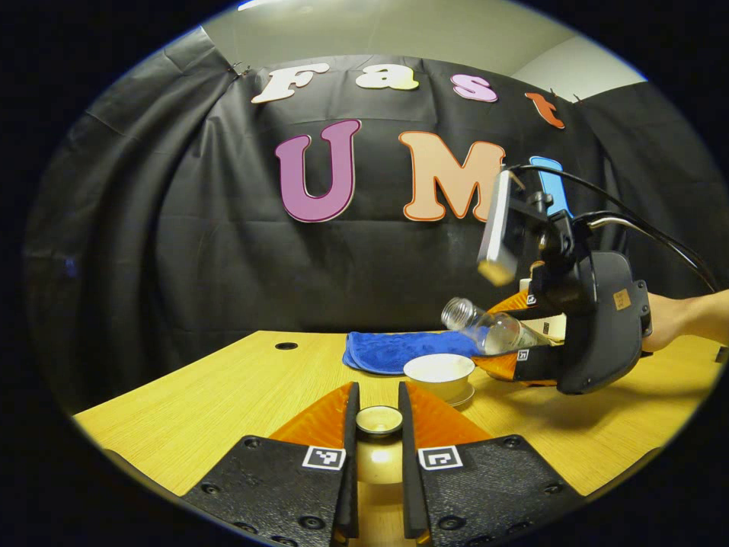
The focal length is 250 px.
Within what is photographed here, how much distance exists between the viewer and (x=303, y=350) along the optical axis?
498mm

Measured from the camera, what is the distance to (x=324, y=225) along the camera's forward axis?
63.6cm

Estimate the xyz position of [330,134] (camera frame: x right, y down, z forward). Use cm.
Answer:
(-10.2, -45.3, 59.1)

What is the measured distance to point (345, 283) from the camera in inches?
25.05

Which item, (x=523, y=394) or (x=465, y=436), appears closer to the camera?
(x=465, y=436)

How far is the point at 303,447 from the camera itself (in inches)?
2.70

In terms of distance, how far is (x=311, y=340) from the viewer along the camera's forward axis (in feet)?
1.89

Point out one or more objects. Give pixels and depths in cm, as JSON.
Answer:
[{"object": "table", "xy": [219, 396], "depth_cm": 24.6}, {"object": "teacup lid", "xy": [378, 418], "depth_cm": 10.4}, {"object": "blue cloth", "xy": [396, 349], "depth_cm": 40.6}]

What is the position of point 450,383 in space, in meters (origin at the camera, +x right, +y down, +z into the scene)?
(0.092, 0.135, 0.227)

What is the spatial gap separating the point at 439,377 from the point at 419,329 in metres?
0.40

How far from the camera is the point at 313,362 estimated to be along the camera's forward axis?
422 mm

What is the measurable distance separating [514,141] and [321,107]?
2.204 ft

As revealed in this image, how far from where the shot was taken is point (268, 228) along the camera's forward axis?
0.65m

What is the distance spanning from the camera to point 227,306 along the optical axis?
0.64 m

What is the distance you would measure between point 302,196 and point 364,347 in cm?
47.7

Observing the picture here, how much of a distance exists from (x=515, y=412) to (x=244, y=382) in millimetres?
373

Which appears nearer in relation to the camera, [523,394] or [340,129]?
[523,394]
